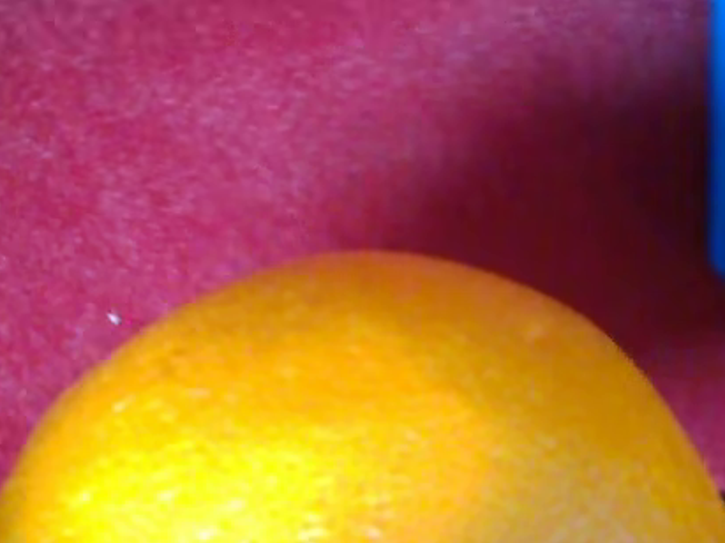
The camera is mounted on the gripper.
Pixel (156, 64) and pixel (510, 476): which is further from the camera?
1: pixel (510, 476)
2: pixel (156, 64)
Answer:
2
